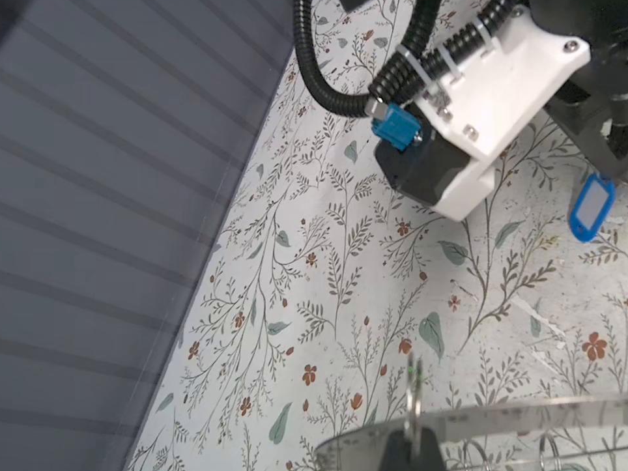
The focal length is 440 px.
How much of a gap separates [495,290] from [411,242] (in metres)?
0.091

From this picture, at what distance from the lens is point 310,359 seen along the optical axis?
40.2 cm

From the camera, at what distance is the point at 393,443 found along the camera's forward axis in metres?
0.088

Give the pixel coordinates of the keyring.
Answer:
[413, 395]

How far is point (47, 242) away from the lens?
0.539 m

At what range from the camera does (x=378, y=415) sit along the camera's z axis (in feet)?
1.079

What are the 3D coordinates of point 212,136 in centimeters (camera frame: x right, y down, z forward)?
(-13.5, -13.1, 65.4)

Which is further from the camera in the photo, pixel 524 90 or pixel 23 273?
pixel 23 273

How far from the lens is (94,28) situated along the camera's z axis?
0.561 meters

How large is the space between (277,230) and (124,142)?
0.716ft

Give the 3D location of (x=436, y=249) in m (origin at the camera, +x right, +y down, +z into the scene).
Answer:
(0.100, 0.011, 0.345)

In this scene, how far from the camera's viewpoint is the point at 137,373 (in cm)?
59.8

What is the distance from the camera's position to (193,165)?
2.091 feet

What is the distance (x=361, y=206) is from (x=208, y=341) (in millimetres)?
230

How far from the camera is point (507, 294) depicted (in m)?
0.285

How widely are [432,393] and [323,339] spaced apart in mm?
123

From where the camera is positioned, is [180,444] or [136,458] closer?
[180,444]
